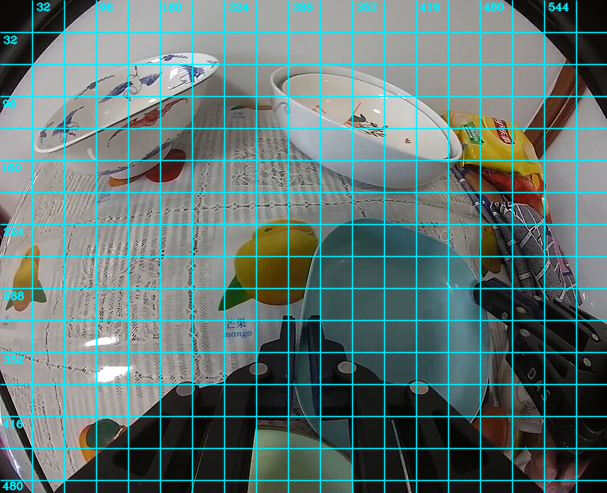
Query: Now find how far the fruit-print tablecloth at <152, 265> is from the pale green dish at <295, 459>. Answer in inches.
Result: Best guess: 5.5 inches.
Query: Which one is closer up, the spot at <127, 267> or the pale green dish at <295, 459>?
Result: The pale green dish at <295, 459> is closest.
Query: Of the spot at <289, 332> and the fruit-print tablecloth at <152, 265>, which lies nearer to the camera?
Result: the spot at <289, 332>
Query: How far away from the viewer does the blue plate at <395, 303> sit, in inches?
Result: About 5.8 inches from the camera.
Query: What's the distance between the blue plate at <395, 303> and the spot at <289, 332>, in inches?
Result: Looks like 3.3 inches.
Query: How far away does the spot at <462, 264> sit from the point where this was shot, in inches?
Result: 5.8 inches or so.
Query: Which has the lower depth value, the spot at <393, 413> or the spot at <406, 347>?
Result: The closer one is the spot at <393, 413>.
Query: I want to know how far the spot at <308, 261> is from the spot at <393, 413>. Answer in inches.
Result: approx 4.1 inches
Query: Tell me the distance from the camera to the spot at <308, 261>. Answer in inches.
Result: Estimated at 5.9 inches.
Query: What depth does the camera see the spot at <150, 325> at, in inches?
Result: About 4.6 inches.
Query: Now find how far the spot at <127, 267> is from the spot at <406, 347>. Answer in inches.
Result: I get 7.7 inches.
